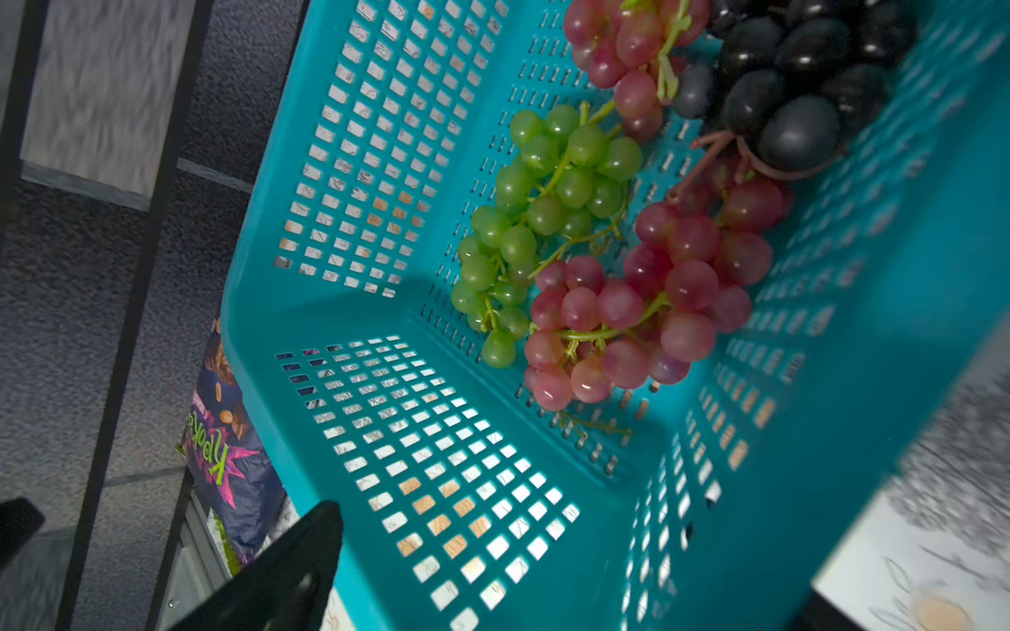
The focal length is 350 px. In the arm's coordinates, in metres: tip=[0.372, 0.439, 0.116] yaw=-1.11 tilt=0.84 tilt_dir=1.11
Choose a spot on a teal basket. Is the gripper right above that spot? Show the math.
Teal basket: pixel (517, 524)
Spot straight below the gripper: (619, 460)
Offset right in the image: about -0.028 m
Offset up in the image: about -0.020 m
Image right, in the arm's axes = (cos(yaw), sin(yaw)) = (cos(-1.11), sin(-1.11)) = (0.445, -0.896)
Image up, in the arm's axes = (-sin(yaw), cos(yaw)) = (0.896, 0.445)
Move = offset right * image right + offset up * image up = -0.028 * (0.445, -0.896) + (-0.020) * (0.896, 0.445) = (-0.030, 0.016) m
Target = tip + move = (0.372, 0.439) + (-0.030, 0.016) = (0.342, 0.455) m
Length of the move = sqrt((-0.030)^2 + 0.016^2) = 0.034 m
Lined up (within 0.02 m)? 0.034 >= 0.02, so no
